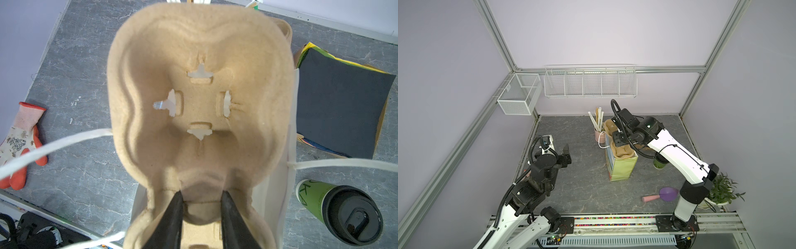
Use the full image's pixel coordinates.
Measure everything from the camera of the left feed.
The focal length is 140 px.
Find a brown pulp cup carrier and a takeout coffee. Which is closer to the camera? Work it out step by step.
Brown pulp cup carrier: at (200, 97), depth ≈ 11.1 cm
Takeout coffee: at (342, 213), depth ≈ 23.4 cm
Compare the depths: 11.1 < 23.4
Closer: brown pulp cup carrier
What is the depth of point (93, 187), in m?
0.380
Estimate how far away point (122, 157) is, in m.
0.081
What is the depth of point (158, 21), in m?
0.068
